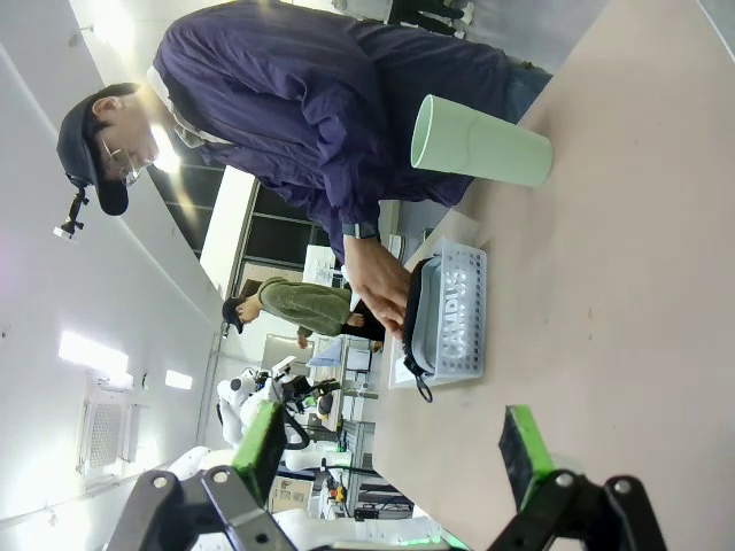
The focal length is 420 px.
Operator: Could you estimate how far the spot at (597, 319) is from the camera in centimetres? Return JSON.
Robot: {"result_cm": 34.9}
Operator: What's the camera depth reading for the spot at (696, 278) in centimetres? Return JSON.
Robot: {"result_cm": 22.9}
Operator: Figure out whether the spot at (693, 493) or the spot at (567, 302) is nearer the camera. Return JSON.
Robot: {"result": "spot at (693, 493)"}
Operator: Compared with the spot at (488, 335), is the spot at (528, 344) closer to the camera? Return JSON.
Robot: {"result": true}
